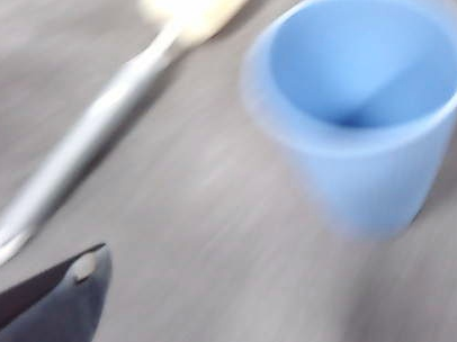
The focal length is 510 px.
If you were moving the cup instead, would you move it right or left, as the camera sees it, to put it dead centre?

left

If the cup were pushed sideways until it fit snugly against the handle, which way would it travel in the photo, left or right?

left

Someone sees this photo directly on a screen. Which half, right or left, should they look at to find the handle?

left

